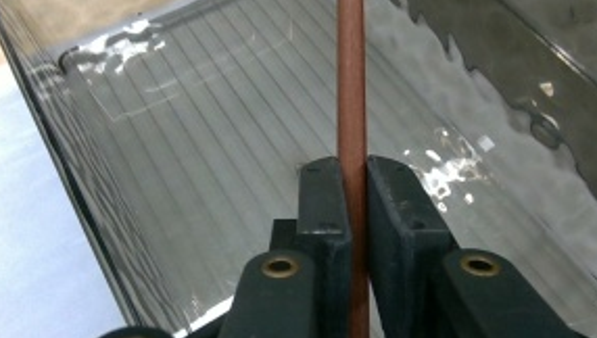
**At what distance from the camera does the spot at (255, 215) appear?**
7.8 inches

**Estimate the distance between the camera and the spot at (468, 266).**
2.5 inches

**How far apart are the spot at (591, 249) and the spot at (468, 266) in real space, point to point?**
6.6 inches

